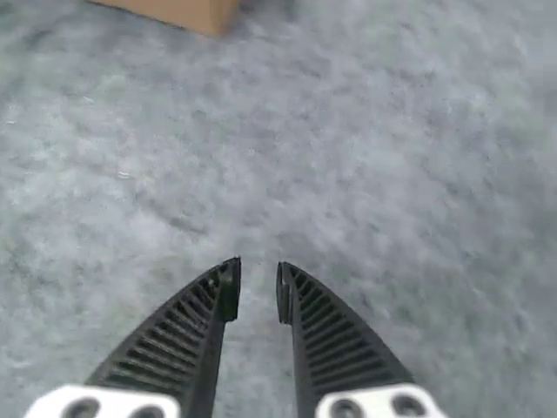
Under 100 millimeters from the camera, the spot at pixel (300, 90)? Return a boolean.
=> false
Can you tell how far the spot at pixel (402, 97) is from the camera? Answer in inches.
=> 7.1 inches
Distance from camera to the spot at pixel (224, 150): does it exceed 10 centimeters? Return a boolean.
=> true
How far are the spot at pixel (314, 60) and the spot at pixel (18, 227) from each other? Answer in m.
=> 0.147 meters
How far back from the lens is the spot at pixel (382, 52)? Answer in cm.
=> 18.6 centimeters
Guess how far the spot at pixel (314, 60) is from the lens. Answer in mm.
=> 184 millimeters
